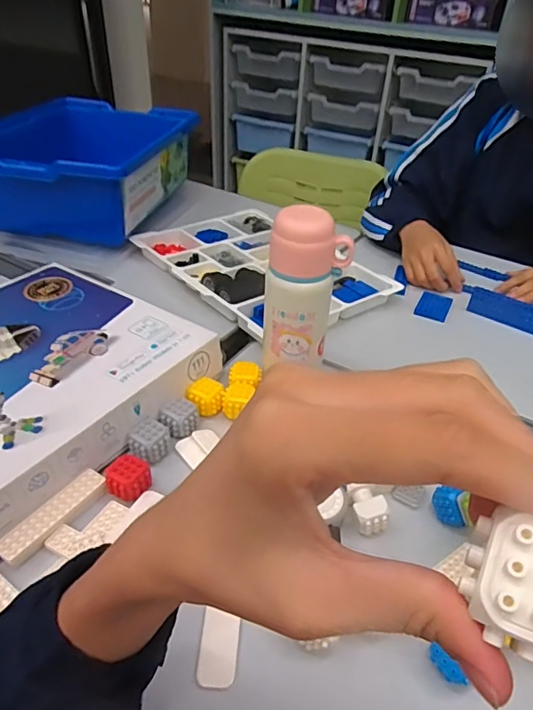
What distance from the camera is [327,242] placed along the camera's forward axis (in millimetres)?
498

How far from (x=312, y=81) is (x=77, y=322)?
191.2 centimetres

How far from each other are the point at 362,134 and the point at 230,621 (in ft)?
6.857

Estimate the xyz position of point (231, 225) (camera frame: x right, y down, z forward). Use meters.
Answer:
(-0.063, -0.234, 0.944)

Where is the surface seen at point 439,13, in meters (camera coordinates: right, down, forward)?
(0.619, -1.210, 1.866)

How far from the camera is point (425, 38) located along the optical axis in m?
1.854

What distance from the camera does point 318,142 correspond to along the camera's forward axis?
7.248ft

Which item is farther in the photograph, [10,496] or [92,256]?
[92,256]

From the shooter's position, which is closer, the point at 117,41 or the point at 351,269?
the point at 351,269

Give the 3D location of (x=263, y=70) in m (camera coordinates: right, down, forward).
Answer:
(-0.007, -1.156, 2.144)

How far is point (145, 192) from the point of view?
0.877m

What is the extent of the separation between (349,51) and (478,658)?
7.507 ft

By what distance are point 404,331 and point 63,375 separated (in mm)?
460

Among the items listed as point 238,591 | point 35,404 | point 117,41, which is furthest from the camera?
point 117,41

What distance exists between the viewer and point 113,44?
186.2 cm

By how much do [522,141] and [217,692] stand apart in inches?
39.56

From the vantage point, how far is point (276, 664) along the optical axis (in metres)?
0.354

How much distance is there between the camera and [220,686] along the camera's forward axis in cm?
34.2

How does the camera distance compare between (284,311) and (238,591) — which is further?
(284,311)

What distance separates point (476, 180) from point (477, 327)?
41.6 centimetres

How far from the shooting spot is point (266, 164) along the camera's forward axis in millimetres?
1275

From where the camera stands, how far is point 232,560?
5.44 inches

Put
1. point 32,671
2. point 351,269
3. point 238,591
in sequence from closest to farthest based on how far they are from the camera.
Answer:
point 238,591 < point 32,671 < point 351,269
